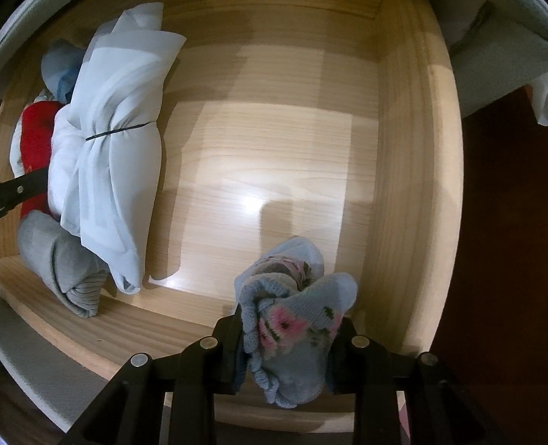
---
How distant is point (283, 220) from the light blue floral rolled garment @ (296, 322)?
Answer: ~9.3 centimeters.
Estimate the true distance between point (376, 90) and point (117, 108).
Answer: ~18.7 centimeters.
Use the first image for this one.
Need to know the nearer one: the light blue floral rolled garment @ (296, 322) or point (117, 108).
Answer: The light blue floral rolled garment @ (296, 322).
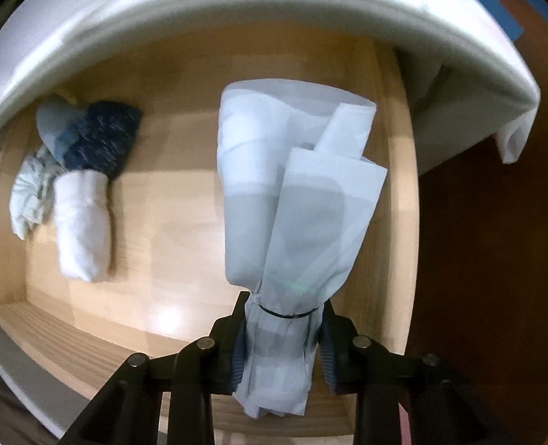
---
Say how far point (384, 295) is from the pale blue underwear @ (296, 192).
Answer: ~7.6 centimeters.
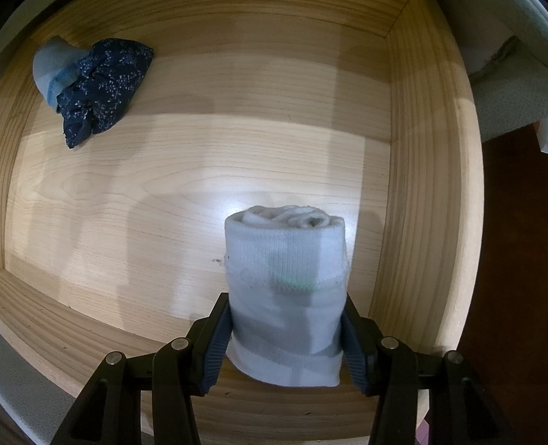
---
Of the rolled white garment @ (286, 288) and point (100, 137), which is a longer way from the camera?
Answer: Point (100, 137).
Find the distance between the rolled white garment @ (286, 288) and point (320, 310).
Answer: ~1.7 centimeters.
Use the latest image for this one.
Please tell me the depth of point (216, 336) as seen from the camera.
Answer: ~8.3 centimeters.
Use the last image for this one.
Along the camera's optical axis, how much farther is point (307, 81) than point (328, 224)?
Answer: ~6.0 centimeters.
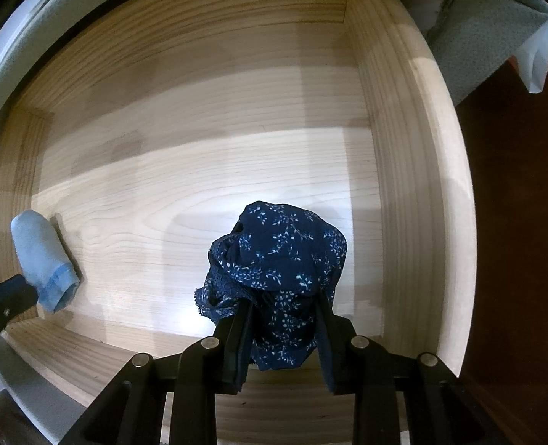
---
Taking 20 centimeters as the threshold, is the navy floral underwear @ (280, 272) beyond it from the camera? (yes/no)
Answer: No.
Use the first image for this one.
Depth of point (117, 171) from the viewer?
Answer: ~12.1 centimeters.
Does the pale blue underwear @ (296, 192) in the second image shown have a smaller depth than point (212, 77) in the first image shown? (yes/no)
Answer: Yes.
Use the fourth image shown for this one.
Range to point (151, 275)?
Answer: ~15.4 centimeters.
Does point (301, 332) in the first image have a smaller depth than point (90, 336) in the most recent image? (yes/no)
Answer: Yes.
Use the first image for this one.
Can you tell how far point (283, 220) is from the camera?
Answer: ~16.3 centimeters.
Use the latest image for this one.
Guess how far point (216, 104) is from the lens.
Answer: ~15.4 centimeters.
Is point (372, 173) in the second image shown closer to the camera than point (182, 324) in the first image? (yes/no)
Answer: Yes.
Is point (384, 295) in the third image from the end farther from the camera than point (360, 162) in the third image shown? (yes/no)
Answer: No.
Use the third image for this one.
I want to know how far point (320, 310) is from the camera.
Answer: ~9.2 centimeters.
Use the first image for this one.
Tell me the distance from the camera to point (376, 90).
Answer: ~15.4 centimeters.
